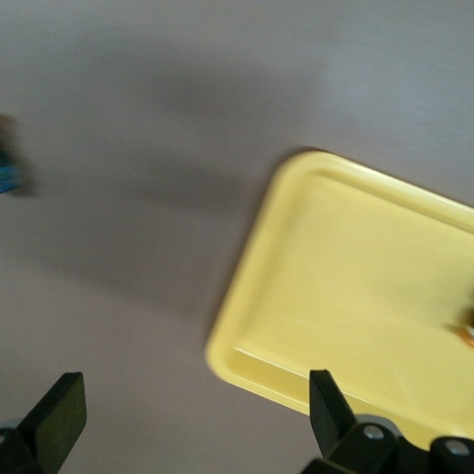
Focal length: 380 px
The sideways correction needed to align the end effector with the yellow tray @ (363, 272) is 15.1 cm to the right.
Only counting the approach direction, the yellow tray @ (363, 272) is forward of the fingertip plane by 21.0 cm.
